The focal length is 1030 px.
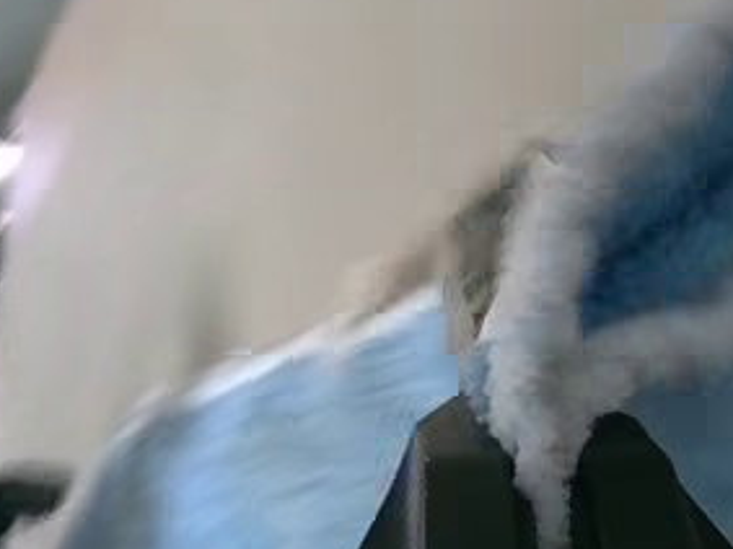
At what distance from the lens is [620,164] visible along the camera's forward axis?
0.281ft

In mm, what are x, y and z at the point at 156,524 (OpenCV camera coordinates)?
(-68, 82, 334)

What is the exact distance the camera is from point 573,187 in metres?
0.08

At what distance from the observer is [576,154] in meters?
0.09

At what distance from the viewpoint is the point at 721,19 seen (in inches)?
3.48

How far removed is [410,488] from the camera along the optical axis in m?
0.07

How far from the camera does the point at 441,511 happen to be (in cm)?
6.9

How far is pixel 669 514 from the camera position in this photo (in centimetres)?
7.0

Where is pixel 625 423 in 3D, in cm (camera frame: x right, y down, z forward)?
(2.0, 1.1, 7.7)

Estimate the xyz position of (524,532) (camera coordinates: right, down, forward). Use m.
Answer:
(0.011, 0.018, 0.070)

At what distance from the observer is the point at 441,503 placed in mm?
70

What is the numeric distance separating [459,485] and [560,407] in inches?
0.42

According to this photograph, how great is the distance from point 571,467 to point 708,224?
3.4 cm

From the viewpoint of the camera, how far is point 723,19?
8.8 centimetres
